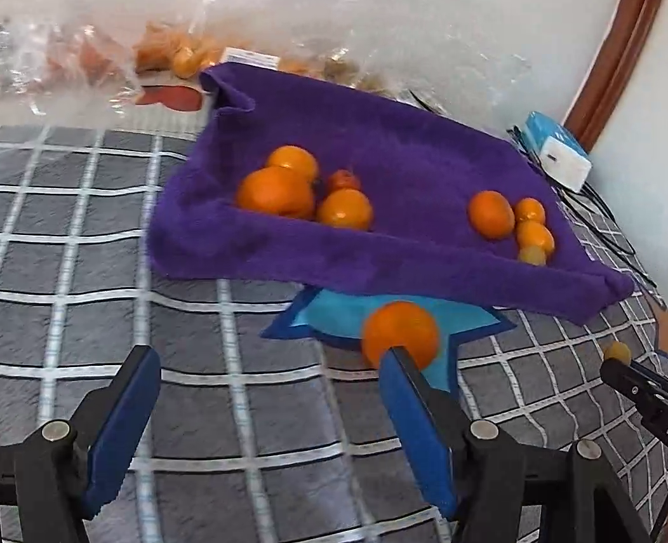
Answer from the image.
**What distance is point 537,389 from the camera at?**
22.5 centimetres

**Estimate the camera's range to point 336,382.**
18.1 centimetres

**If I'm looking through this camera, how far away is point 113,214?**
19.2 centimetres

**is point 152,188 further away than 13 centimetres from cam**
yes

